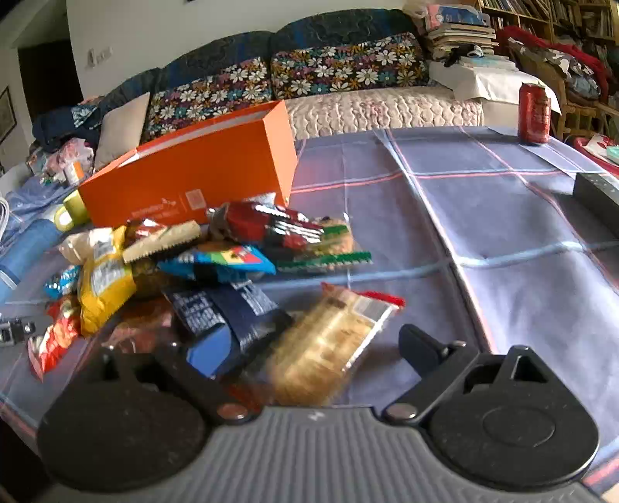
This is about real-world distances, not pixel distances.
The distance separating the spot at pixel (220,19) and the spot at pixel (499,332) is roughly 2.06 m.
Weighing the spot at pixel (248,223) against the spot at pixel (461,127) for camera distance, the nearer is the spot at pixel (248,223).
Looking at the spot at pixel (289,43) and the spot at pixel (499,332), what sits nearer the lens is the spot at pixel (499,332).
